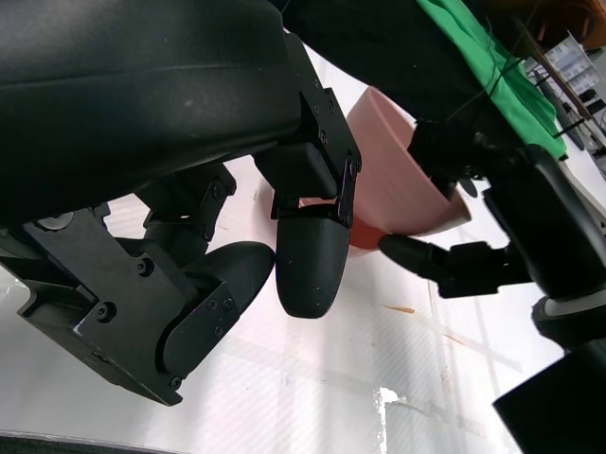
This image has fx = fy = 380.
farther target (the spot at pixel 527,356, the spot at pixel 531,43): spot at pixel 531,43
the spot at pixel 528,187 depth (from camera) (inches): 7.3
the spot at pixel 581,247 camera depth (inches): 7.1
nearest to cam (the spot at pixel 345,22|the spot at pixel 529,392): spot at pixel 529,392
